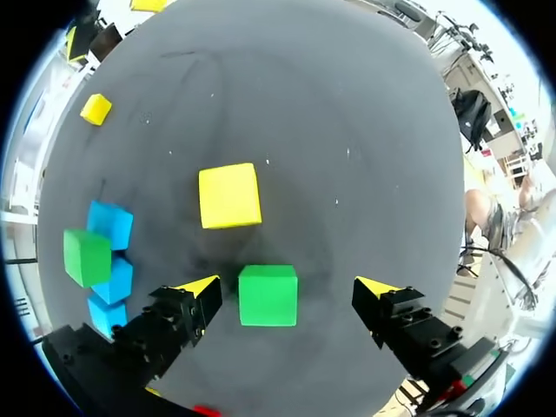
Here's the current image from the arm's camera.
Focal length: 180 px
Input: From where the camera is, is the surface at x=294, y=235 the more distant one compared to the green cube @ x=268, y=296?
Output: yes
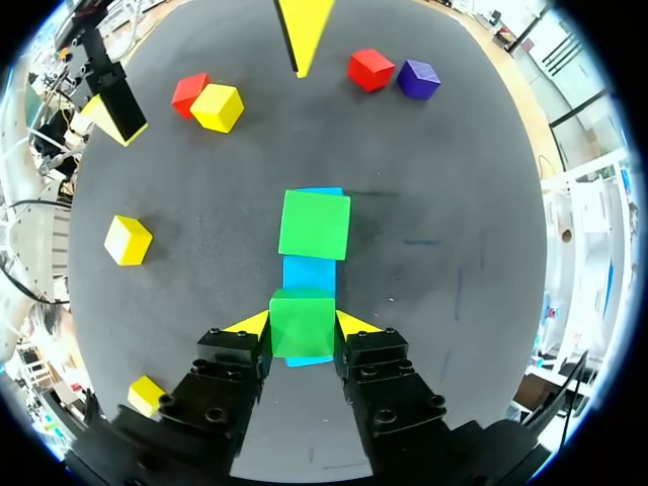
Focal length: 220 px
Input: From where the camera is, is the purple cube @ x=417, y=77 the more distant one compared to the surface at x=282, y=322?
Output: yes
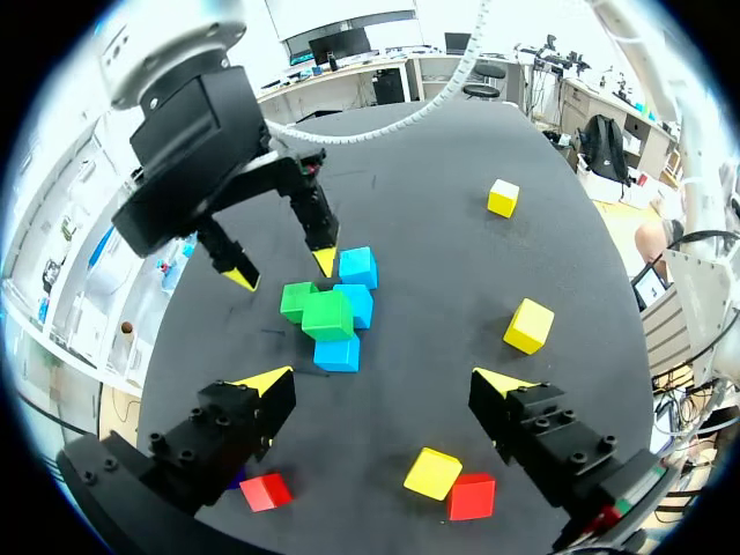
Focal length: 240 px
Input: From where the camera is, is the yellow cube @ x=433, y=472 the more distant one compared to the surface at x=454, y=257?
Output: no
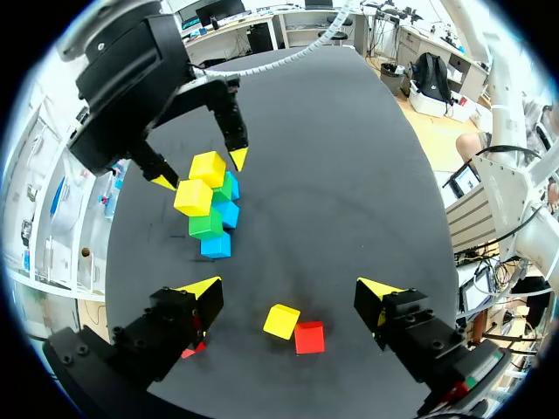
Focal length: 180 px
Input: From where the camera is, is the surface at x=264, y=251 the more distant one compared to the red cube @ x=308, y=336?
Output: yes
